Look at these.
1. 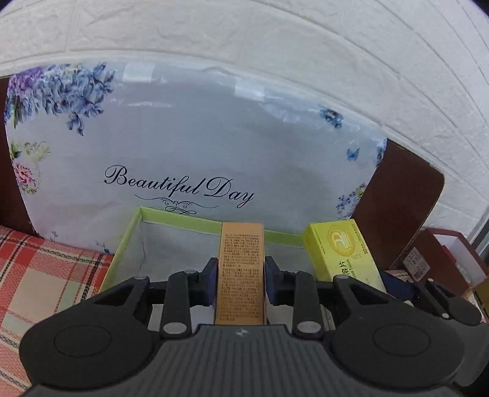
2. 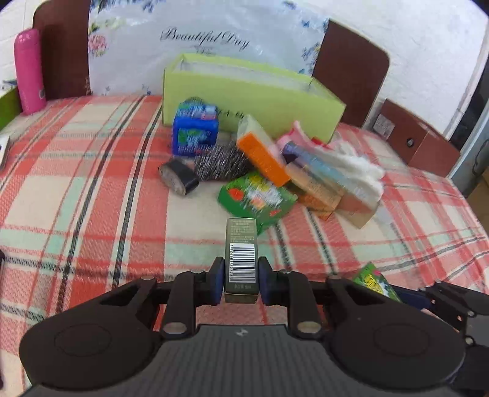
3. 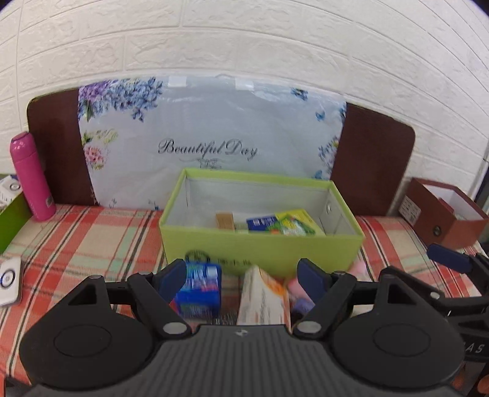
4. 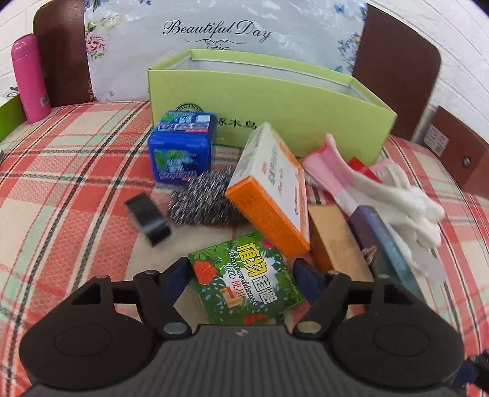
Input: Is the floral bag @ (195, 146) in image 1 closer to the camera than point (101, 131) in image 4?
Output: yes
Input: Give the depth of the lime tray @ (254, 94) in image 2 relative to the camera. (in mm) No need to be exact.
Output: 290 millimetres
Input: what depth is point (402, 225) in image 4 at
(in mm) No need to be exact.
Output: 172 millimetres
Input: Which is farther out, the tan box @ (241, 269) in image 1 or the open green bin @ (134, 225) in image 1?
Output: the open green bin
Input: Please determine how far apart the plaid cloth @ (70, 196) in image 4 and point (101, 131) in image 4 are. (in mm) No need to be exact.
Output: 122 millimetres
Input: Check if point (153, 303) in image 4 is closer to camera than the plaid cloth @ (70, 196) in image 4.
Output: yes
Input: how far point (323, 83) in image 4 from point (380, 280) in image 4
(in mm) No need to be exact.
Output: 340 millimetres
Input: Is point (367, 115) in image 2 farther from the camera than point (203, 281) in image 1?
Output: yes
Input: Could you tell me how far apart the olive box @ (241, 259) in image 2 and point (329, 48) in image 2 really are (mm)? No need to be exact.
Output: 490 millimetres
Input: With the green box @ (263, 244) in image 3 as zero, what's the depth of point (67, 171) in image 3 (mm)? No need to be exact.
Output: 90 millimetres
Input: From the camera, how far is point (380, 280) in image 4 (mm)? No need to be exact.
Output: 85 millimetres
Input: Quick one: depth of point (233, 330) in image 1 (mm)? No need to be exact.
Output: 59 millimetres
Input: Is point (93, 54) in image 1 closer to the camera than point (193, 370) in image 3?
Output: no
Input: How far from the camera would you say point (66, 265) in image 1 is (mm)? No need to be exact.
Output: 242 millimetres
